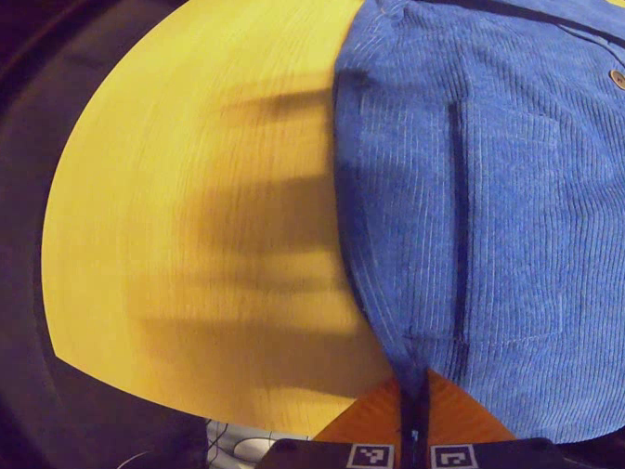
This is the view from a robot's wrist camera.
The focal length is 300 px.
the yellow wood-grain table at pixel <190, 212> vs the blue corduroy button-front shirt at pixel <543, 212> closest - the blue corduroy button-front shirt
more remote of point <189, 195> and point <336, 162> - point <189, 195>
proximity winner point <510, 104> vs point <183, 332> - point <510, 104>
